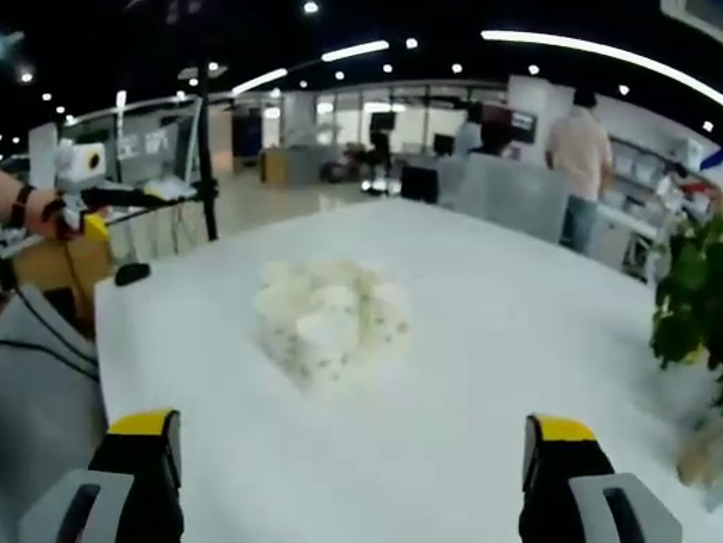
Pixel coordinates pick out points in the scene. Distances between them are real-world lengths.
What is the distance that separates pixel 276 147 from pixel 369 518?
5.454 m

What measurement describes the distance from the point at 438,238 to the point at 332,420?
0.664 m

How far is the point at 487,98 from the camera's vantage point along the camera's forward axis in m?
4.474

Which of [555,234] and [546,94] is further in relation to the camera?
[546,94]

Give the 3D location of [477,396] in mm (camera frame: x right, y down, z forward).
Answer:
(145, 152, 324)

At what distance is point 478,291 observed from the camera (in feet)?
1.860

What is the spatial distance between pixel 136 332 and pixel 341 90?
609.9 centimetres

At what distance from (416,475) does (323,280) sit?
0.283 m

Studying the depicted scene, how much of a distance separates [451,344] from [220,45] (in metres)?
5.385

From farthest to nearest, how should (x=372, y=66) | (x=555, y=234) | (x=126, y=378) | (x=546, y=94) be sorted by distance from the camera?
(x=372, y=66) → (x=546, y=94) → (x=555, y=234) → (x=126, y=378)

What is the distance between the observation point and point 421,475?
0.232 meters

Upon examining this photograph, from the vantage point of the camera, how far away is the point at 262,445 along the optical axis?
25.1 cm

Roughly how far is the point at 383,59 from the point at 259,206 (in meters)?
3.625

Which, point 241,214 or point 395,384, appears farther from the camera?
point 241,214

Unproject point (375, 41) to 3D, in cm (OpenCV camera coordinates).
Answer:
(25.2, -353.4, 354.6)

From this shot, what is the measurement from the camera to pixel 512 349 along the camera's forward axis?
1.333 feet

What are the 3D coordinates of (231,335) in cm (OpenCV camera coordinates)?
(-19.4, 9.4, 40.8)

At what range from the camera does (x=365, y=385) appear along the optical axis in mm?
341

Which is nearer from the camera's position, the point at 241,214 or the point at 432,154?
the point at 241,214

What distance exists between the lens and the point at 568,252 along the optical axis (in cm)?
85.0

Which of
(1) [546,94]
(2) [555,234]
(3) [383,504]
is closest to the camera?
(3) [383,504]

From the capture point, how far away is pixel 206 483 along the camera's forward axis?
198 millimetres

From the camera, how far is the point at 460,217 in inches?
43.33
